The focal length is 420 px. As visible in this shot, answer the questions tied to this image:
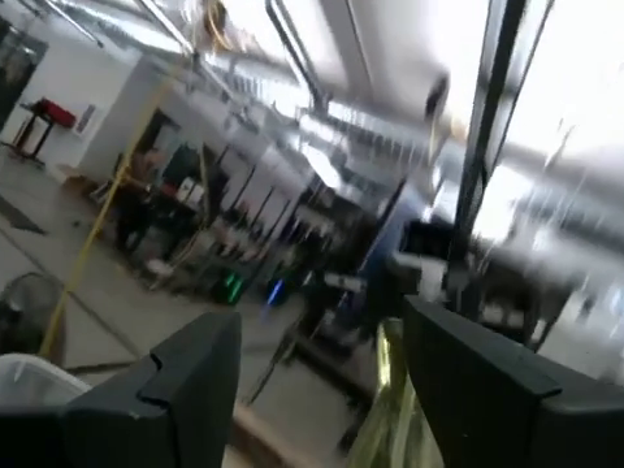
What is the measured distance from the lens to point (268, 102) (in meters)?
5.18

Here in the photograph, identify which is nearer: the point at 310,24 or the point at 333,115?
the point at 310,24

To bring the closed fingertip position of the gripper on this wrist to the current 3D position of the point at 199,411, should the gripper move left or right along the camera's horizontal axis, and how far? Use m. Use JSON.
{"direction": "left", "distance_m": 0.020}

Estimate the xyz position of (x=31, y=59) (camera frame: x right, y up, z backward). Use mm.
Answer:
(-3527, 2204, -4990)

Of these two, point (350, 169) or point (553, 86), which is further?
point (350, 169)

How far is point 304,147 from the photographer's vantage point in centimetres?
525.3

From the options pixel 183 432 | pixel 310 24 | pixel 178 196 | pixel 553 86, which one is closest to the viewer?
pixel 183 432

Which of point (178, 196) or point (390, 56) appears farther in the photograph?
point (178, 196)

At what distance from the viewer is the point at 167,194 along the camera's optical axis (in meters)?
4.71

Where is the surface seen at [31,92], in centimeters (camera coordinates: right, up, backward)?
(-353.8, 178.4, -500.6)

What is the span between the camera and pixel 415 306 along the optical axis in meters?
0.10

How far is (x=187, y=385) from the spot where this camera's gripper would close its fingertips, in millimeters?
50

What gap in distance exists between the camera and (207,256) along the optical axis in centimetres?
499.3

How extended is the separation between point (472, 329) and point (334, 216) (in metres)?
5.27

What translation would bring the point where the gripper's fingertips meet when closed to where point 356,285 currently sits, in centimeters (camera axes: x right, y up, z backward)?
(4.0, -2.8, -29.1)

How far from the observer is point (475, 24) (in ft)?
9.69

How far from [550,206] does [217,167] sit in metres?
3.60

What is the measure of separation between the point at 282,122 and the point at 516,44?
10.981 ft

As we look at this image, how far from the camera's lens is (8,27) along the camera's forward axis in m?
2.10

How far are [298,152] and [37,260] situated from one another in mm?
3151

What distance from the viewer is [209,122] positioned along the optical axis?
517.9 centimetres

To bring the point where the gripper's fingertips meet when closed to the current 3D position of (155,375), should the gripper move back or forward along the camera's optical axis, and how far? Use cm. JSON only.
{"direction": "back", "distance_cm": 4.5}

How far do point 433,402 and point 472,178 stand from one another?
3.72 m

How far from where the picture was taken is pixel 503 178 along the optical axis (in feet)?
13.19

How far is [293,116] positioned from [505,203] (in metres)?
2.58

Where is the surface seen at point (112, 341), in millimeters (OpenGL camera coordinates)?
(-1380, -741, -2782)

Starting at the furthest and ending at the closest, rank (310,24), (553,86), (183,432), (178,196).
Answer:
(178,196)
(310,24)
(553,86)
(183,432)
